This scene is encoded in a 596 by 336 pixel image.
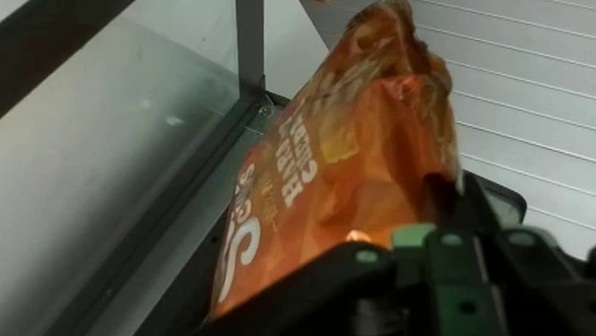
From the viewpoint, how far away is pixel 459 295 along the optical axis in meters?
0.100

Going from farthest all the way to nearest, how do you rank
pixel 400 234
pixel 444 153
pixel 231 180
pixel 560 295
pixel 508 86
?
pixel 508 86, pixel 231 180, pixel 444 153, pixel 400 234, pixel 560 295

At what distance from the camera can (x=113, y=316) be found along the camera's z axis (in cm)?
31.9

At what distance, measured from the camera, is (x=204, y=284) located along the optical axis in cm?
36.4

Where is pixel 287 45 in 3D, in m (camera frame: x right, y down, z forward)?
(-0.008, -0.094, 0.462)

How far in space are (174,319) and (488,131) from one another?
133.6cm

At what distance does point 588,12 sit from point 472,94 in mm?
388

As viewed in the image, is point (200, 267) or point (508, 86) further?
point (508, 86)

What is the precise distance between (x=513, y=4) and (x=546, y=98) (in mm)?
318

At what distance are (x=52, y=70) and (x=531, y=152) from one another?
4.723 feet

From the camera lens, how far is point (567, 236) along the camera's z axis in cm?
137.5

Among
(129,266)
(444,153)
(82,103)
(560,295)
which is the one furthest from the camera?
(129,266)

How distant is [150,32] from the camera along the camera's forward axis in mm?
245

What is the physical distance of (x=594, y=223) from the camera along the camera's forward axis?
4.404 feet

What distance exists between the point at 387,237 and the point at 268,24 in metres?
0.302

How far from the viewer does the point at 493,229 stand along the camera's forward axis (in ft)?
0.431

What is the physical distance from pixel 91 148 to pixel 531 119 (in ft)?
4.685

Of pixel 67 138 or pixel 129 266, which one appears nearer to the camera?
pixel 67 138

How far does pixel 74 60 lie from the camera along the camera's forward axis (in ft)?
0.713

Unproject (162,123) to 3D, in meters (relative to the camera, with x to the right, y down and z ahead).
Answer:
(-0.065, -0.022, 0.299)

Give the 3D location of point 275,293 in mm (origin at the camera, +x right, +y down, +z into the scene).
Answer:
(-4, 22, 110)

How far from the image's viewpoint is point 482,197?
5.82 inches

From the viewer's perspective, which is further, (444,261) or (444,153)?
(444,153)
